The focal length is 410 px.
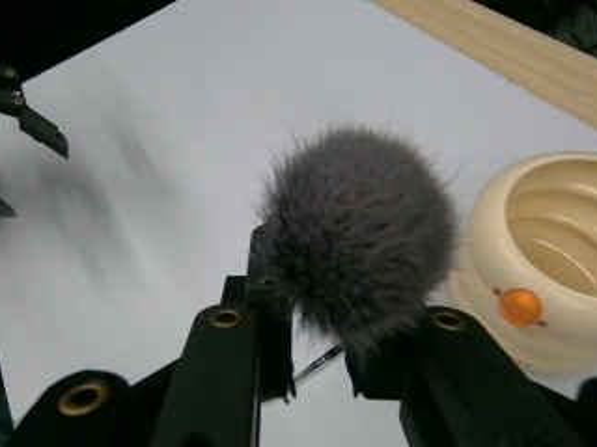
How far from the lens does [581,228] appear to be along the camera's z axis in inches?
10.21

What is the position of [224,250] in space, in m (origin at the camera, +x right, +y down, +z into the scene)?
(-0.061, 0.022, 0.330)

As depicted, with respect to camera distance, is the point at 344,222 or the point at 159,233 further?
the point at 159,233

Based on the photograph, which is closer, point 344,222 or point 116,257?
point 344,222

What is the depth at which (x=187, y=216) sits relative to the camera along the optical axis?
13.90 inches

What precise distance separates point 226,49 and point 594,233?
0.397 m

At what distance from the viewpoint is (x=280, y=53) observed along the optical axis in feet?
1.468

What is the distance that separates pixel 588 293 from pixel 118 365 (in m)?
0.319

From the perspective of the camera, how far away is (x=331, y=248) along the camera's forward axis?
67mm

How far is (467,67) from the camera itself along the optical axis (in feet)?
1.283

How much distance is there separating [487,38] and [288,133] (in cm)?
25.0

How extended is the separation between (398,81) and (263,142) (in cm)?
14.3

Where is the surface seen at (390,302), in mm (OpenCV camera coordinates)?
(15, 13, 67)

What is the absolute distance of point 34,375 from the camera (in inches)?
11.76

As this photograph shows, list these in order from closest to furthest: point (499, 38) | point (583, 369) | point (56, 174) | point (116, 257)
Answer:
point (583, 369)
point (116, 257)
point (56, 174)
point (499, 38)

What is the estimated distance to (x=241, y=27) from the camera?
48.6 centimetres

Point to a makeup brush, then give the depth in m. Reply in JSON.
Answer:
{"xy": [357, 231], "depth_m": 0.067}

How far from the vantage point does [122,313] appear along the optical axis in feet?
1.031
